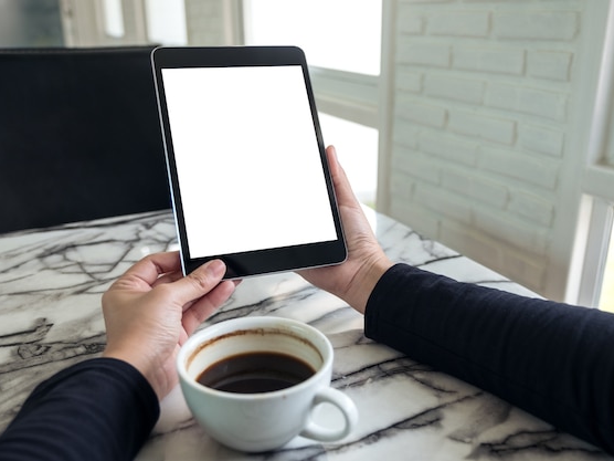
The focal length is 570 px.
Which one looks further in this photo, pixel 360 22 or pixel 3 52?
pixel 360 22

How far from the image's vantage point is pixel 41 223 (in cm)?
102

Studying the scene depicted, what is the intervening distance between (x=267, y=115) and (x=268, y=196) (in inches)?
3.3

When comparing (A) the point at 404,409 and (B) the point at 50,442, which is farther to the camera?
(A) the point at 404,409

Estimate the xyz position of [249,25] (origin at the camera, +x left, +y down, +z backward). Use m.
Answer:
(0.20, -0.70, -1.95)

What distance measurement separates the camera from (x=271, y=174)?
22.0 inches

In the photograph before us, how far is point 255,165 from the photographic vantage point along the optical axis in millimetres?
556

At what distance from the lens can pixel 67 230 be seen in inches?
32.1

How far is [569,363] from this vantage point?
401 mm

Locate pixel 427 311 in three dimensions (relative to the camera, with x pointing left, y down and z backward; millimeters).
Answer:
(-103, 69, -481)

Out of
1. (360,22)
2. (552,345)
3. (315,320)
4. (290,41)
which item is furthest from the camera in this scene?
(290,41)

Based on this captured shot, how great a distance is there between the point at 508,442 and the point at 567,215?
0.50m

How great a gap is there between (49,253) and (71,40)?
3780 mm

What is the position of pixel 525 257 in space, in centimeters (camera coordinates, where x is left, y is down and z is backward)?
(-35, 4, -90)

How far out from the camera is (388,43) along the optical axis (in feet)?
3.74

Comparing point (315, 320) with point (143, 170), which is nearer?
point (315, 320)

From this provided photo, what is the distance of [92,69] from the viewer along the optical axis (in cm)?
100

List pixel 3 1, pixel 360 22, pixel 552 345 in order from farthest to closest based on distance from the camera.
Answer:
pixel 3 1, pixel 360 22, pixel 552 345

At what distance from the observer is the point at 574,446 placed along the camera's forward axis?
39 centimetres

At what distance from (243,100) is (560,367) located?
37 centimetres

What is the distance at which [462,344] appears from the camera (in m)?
0.45

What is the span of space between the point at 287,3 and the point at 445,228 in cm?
109

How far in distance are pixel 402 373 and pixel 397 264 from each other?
11cm
